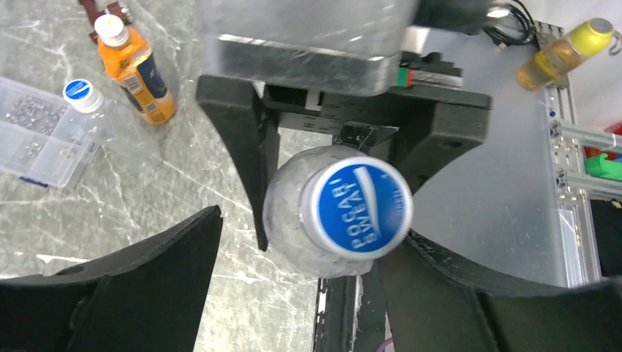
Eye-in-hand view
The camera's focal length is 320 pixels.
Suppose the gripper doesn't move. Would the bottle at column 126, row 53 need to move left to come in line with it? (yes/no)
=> no
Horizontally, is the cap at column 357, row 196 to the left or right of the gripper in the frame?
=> right
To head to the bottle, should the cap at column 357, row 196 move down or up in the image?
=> up
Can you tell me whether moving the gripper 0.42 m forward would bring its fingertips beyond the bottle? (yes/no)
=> yes
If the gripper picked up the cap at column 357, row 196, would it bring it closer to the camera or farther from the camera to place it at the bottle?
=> farther
